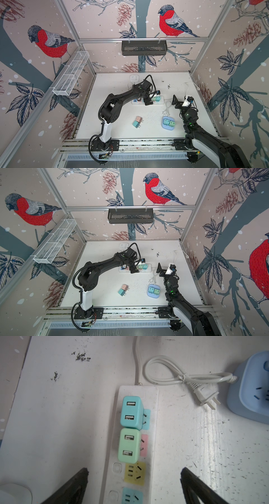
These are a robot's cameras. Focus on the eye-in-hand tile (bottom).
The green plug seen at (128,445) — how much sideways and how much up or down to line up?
left 5 mm, then up 4 mm

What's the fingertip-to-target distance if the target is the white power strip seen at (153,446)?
74 mm

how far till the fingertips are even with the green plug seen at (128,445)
31 mm

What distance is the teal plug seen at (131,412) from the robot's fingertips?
66 mm

